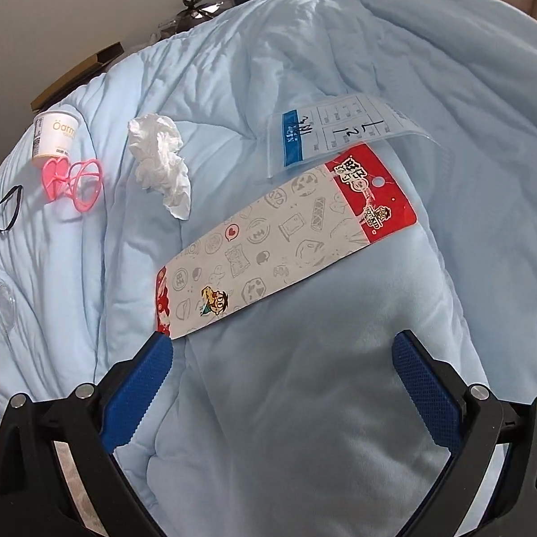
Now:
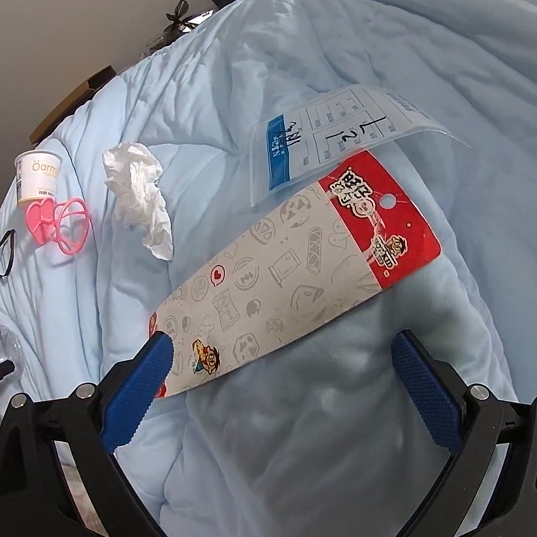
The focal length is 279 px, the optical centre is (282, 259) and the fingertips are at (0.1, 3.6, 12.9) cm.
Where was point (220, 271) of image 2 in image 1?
[234, 229]
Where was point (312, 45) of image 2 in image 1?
[326, 53]
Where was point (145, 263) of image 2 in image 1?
[160, 222]
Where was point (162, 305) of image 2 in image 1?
[173, 260]
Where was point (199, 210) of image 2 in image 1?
[217, 179]
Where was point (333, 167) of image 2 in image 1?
[338, 154]
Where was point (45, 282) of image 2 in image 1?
[53, 237]
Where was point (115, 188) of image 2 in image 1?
[138, 153]
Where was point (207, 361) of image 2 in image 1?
[215, 303]
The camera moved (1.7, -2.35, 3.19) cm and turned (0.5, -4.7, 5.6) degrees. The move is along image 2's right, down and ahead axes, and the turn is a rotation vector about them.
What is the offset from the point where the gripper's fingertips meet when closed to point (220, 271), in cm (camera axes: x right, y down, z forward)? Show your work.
Match in image 1: (234, 229)
Lens distortion: small
Without the rotation = (234, 229) rotated by (-0.5, 4.7, -5.6) degrees = (255, 235)
Shift in y = 235 - 271 = -36 px
Pixels from centre = 235 - 259 = -24 px
Depth = (focal length * move down - pixels from centre * move ahead) / shift = (279 * (-2.35) - (-24) * 3.19) / (-36) = (-655.65 - (-76.56)) / (-36) = -579.09 / (-36) = 16.1 cm
Right of the camera = (x - centre x) * depth / focal length = (220 - 282) * 16.1 / 279 = -3.6 cm
Down from the camera = (y - centre y) * depth / focal length = (271 - 259) * 16.1 / 279 = 0.7 cm
Offset = (right, down, depth) - fingertips = (-3.6, 0.7, 16.1) - (0.1, 3.6, 12.9) = (-3.7, -2.9, 3.2) cm
Between the fingers? no
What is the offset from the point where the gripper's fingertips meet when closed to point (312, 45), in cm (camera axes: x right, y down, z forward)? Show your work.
Match in image 1: (326, 53)
Lens distortion: too large to triangulate
Depth by eye: about 21.6 cm
Right of the camera: about 3.0 cm
Down from the camera: about -21.3 cm
Offset = (right, down, depth) - fingertips = (3.0, -21.3, 21.6) - (0.1, 3.6, 12.9) = (2.9, -24.9, 8.7) cm
Between the fingers? no
